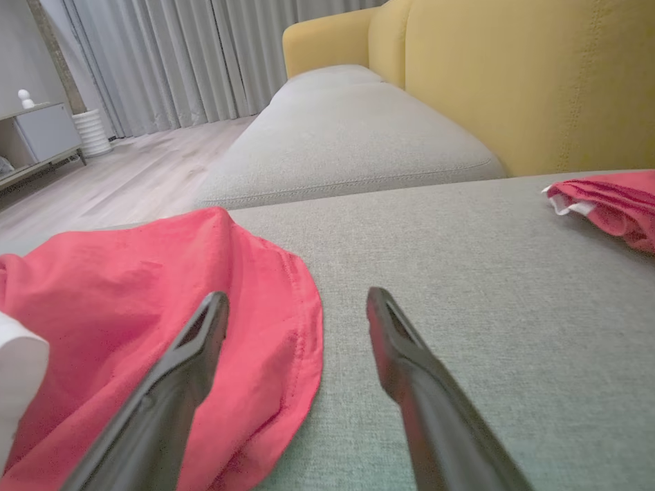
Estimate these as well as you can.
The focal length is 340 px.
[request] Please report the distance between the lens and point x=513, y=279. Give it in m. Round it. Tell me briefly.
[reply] Point x=513, y=279 lies at roughly 0.23 metres from the camera.
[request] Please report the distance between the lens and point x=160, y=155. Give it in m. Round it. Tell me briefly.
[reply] Point x=160, y=155 lies at roughly 2.52 metres from the camera.
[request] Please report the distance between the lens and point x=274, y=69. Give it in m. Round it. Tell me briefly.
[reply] Point x=274, y=69 lies at roughly 3.37 metres from the camera.
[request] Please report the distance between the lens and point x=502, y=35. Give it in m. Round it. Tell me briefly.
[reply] Point x=502, y=35 lies at roughly 0.62 metres from the camera.
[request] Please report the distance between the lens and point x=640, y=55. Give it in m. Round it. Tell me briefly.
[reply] Point x=640, y=55 lies at roughly 0.44 metres from the camera.
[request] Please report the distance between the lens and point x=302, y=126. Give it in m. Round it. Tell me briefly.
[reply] Point x=302, y=126 lies at roughly 0.81 metres from the camera.
